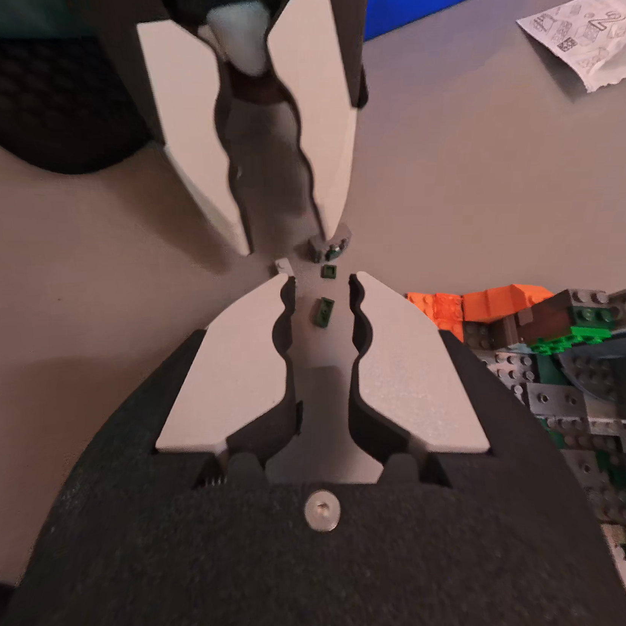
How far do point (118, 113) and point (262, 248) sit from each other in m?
0.12

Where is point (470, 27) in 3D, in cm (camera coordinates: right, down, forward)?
(14.2, -25.7, 25.6)

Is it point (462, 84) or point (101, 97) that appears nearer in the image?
point (101, 97)

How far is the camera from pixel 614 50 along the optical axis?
22.2 centimetres

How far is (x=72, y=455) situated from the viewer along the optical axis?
0.504ft

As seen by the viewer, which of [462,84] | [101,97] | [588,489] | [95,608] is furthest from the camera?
[462,84]

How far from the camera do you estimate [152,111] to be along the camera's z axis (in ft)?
0.39

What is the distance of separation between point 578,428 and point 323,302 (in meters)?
0.15

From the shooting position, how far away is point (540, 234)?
0.659 feet

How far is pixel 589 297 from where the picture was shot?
12.2cm

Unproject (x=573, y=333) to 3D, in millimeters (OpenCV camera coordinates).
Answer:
(106, 8, 121)

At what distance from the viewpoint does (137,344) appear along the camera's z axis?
16.9 centimetres

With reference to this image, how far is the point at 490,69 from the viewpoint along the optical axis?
0.24 m

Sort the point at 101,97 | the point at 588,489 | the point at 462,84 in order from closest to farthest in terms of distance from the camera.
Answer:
the point at 588,489 < the point at 101,97 < the point at 462,84

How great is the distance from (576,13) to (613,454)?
1.151ft

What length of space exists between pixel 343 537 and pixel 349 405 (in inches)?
1.43

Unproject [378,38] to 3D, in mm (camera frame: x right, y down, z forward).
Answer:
(56, -235, 245)

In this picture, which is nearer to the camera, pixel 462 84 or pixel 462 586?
pixel 462 586

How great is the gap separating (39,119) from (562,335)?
0.991ft

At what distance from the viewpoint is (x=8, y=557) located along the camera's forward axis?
0.14m

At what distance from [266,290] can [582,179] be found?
25.8 cm

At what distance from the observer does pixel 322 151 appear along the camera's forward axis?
124mm
